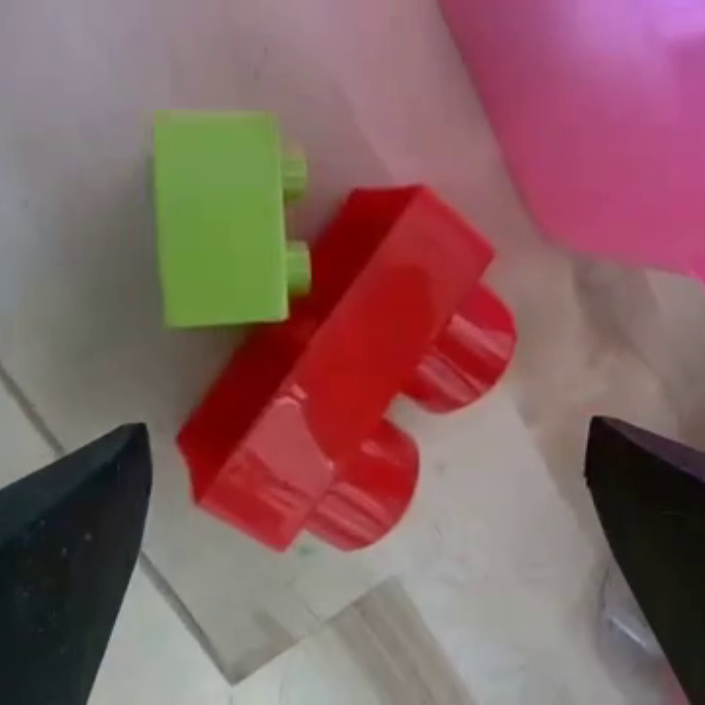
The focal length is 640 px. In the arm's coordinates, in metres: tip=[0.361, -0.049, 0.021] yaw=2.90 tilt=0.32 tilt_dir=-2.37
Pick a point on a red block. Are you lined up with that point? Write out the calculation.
Red block: at (337, 423)
Spot straight below the gripper: (380, 450)
Offset right in the image ≈ -0.009 m
Offset up in the image ≈ 0.006 m
Image right, in the arm's axes = (cos(yaw), sin(yaw)) = (cos(2.90), sin(2.90)) = (-0.971, 0.239)
Image up, in the arm's axes = (-sin(yaw), cos(yaw)) = (-0.239, -0.971)
Move = offset right × image right + offset up × image up = -0.009 × (-0.971, 0.239) + 0.006 × (-0.239, -0.971) = (0.007, -0.008) m
New position = tip + move = (0.361, -0.049) + (0.007, -0.008) = (0.368, -0.057) m
Distance to move = √(0.007² + (-0.008)²) = 0.011 m
Lined up (within 0.02 m)? 0.011 < 0.02, so yes
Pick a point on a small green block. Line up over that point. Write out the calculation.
Small green block: at (222, 216)
Spot straight below the gripper: (380, 450)
Offset right in the image ≈ -0.027 m
Offset up in the image ≈ 0.040 m
Image right, in the arm's axes = (cos(yaw), sin(yaw)) = (cos(2.90), sin(2.90)) = (-0.971, 0.239)
Image up, in the arm's axes = (-sin(yaw), cos(yaw)) = (-0.239, -0.971)
Move = offset right × image right + offset up × image up = -0.027 × (-0.971, 0.239) + 0.040 × (-0.239, -0.971) = (0.017, -0.045) m
New position = tip + move = (0.361, -0.049) + (0.017, -0.045) = (0.378, -0.094) m
Distance to move = √(0.017² + (-0.045)²) = 0.048 m
Lined up to begin with (within 0.02 m)? 0.048 ≥ 0.02, so no
